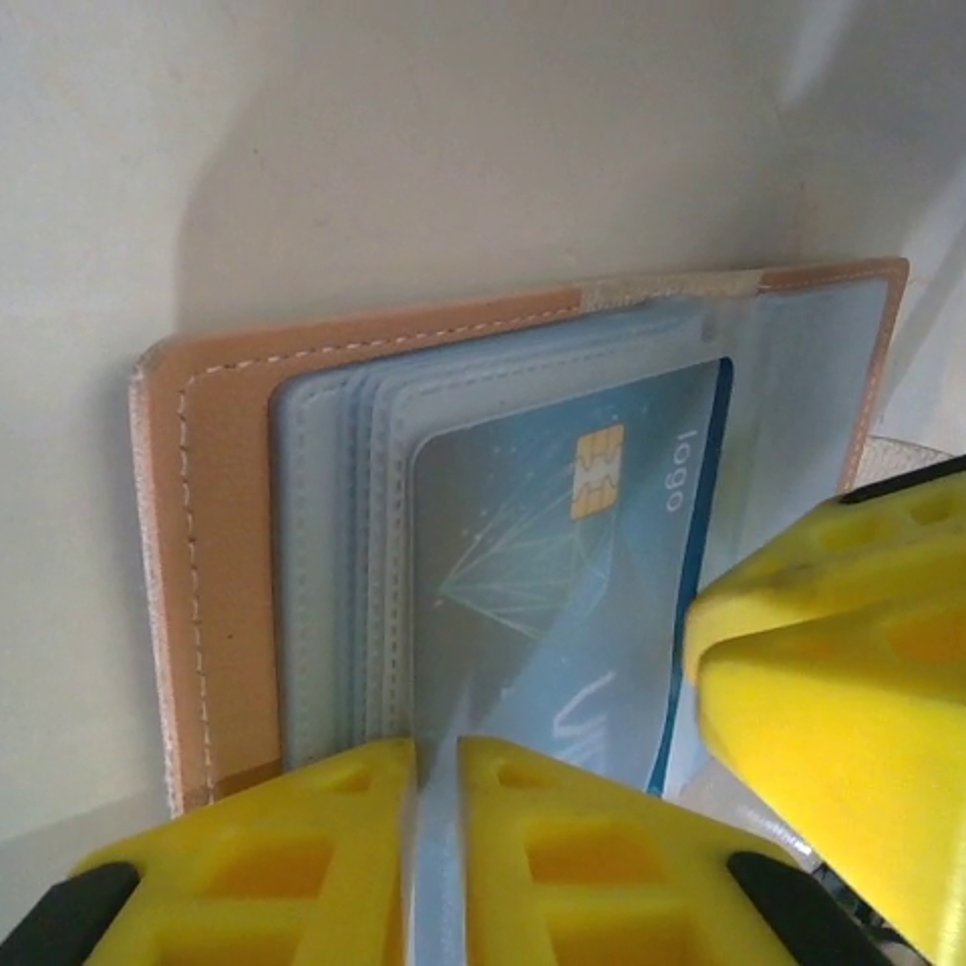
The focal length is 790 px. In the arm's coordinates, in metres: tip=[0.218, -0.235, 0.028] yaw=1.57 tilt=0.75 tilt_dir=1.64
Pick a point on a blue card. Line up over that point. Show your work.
Blue card: at (558, 564)
Where the gripper would land: (423, 770)
Offset right in the image ≈ 0.022 m
Offset up in the image ≈ 0.020 m
Image right, in the arm's axes = (cos(yaw), sin(yaw)) = (cos(1.57), sin(1.57)) = (0.001, 1.000)
Image up, in the arm's axes = (-sin(yaw), cos(yaw)) = (-1.000, 0.001)
Move = offset right × image right + offset up × image up = 0.022 × (0.001, 1.000) + 0.020 × (-1.000, 0.001) = (-0.020, 0.022) m
Target = tip + move = (0.218, -0.235) + (-0.020, 0.022) = (0.198, -0.213) m
Distance to move = √((-0.020)² + 0.022²) = 0.030 m
Lined up already (within 0.02 m)? 0.030 ≥ 0.02, so no
